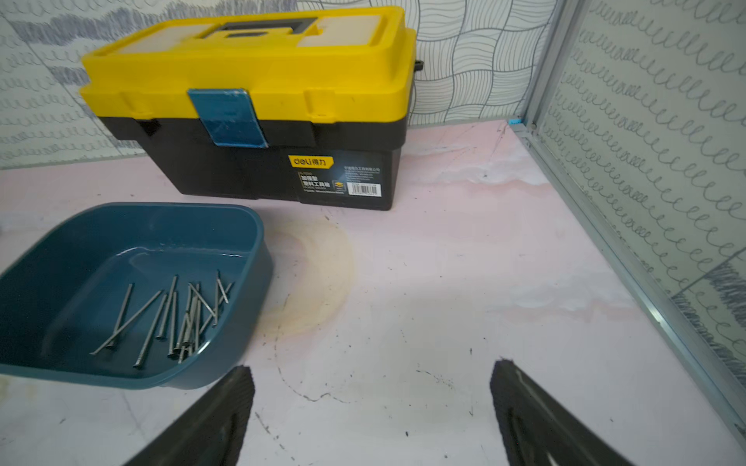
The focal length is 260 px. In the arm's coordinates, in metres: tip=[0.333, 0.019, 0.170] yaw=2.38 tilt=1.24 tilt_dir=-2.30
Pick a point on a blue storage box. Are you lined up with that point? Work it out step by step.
Blue storage box: at (120, 245)
Going straight down, the gripper lands at: (384, 443)
Error right in the picture ≈ -0.323 m
Error up in the picture ≈ 0.179 m
Picture right, in the arm's axes = (cos(yaw), sin(yaw)) = (cos(2.38), sin(2.38)) = (-0.724, 0.690)
Picture up, in the arm's axes = (-sin(yaw), cos(yaw)) = (-0.690, -0.724)
Move = error right · picture right + error up · picture up = -0.323 · (-0.724, 0.690) + 0.179 · (-0.690, -0.724) = (0.110, -0.352) m
New position = tip + move = (0.333, 0.019) + (0.110, -0.352) = (0.443, -0.333) m
Distance to move = √(0.110² + (-0.352)²) = 0.369 m
Lined up (within 0.02 m)? 0.369 ≥ 0.02, so no
